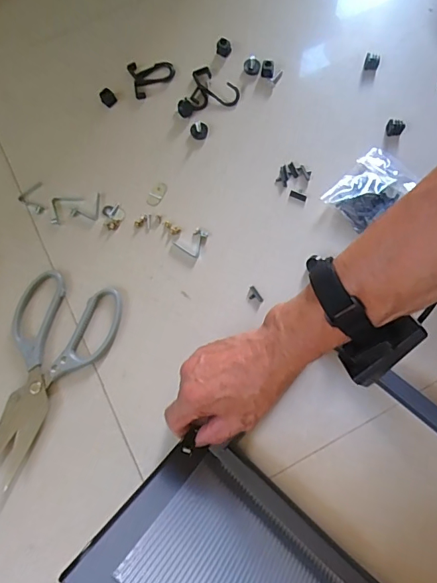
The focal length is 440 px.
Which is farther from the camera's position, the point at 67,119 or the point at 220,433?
the point at 67,119

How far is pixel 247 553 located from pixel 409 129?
0.48 meters

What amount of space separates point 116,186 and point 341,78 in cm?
31.2

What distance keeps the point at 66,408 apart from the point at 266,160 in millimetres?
352

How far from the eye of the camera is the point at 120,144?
537 millimetres

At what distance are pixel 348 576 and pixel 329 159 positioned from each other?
414 millimetres

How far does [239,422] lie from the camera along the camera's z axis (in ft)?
1.26

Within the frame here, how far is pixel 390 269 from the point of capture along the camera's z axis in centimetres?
29.8

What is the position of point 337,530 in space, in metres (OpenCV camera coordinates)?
(0.111, 0.222, 0.419)

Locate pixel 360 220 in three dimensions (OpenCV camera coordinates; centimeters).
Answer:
(15.8, -7.9, 48.3)

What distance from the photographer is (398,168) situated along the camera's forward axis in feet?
1.63

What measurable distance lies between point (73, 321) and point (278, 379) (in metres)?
0.24

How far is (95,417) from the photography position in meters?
0.46

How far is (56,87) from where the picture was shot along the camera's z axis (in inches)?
22.36

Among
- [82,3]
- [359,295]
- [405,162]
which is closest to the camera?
[359,295]

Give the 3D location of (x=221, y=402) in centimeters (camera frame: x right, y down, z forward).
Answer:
(0.2, 9.2, 37.3)

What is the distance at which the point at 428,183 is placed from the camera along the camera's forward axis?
0.902 feet

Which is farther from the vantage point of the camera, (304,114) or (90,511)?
(304,114)

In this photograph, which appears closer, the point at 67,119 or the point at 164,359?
the point at 164,359

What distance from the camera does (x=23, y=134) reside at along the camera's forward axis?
1.785ft

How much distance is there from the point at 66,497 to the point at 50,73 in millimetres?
507

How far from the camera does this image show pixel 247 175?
0.52 metres

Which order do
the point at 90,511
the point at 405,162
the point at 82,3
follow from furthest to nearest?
the point at 82,3, the point at 405,162, the point at 90,511
